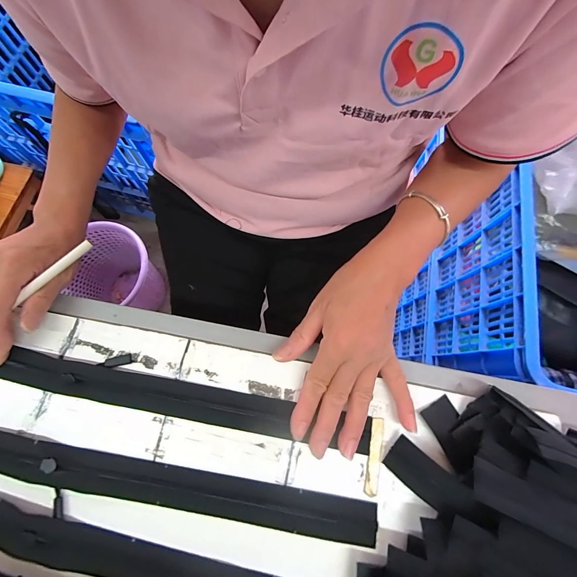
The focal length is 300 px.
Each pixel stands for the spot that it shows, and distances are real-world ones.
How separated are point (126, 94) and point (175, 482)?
1.049ft

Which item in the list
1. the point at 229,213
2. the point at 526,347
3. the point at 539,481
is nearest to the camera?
the point at 539,481

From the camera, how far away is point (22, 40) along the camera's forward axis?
2.567 feet

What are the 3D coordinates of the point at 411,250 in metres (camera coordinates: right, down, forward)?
(0.113, -0.037, 0.288)

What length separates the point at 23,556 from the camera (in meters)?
0.24

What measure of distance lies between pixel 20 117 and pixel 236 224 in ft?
2.04

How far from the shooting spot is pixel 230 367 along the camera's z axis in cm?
28.7

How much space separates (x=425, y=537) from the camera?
0.796ft

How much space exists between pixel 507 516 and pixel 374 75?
31.1cm

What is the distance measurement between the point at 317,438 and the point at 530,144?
0.30m

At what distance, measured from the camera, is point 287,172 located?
11.41 inches

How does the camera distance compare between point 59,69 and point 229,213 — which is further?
point 229,213

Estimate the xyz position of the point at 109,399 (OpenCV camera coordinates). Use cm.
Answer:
(-16.4, 10.0, 27.5)

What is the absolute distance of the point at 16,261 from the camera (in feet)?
0.84

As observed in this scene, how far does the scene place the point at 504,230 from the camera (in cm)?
56.9

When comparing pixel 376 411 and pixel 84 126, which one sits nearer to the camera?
pixel 376 411

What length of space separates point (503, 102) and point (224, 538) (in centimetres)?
39.0

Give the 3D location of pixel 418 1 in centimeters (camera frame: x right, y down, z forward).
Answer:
(7.0, -15.6, 15.9)

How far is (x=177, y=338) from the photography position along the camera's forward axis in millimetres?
291

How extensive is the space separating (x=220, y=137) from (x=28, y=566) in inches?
14.63

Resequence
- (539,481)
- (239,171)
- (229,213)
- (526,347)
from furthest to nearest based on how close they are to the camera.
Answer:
1. (526,347)
2. (229,213)
3. (239,171)
4. (539,481)

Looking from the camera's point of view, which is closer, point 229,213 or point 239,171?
point 239,171

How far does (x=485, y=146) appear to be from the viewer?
26.3cm
